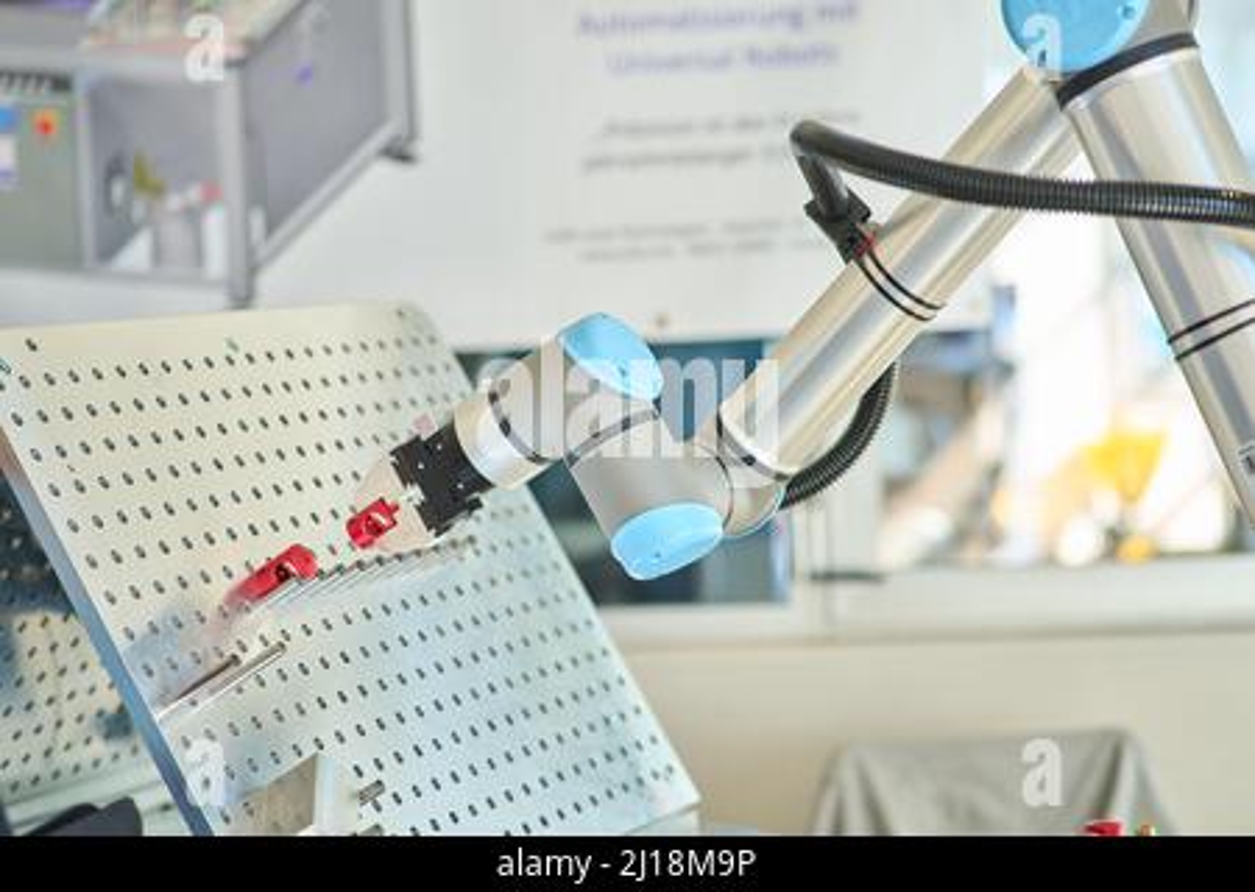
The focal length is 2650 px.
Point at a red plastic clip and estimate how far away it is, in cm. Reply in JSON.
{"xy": [280, 572], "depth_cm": 199.6}
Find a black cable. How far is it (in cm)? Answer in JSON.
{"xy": [846, 444], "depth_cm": 180.7}
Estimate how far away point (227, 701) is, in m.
1.990
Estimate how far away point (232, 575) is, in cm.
206.2
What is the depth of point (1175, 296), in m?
1.644
